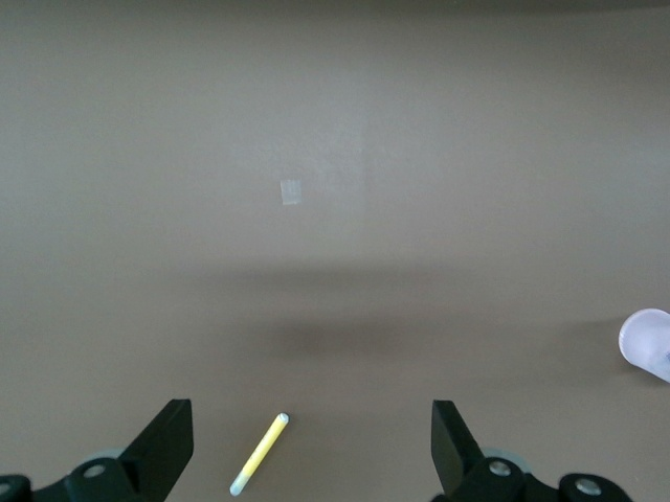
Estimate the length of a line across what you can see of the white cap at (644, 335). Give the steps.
Actual size ~ 7.6 cm
Endpoints: (644, 310), (644, 368)
Size in pixels = 368 - 310 = 58 px
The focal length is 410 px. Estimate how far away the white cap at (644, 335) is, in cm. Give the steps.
Depth = focal length * actual size / size in pixels = 410 * 7.6 / 58 = 53.7 cm
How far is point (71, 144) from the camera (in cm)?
49.2
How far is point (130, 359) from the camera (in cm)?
53.0
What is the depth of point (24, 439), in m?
0.542
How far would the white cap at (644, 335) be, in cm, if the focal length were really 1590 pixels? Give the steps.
Depth = focal length * actual size / size in pixels = 1590 * 7.6 / 58 = 208.3 cm
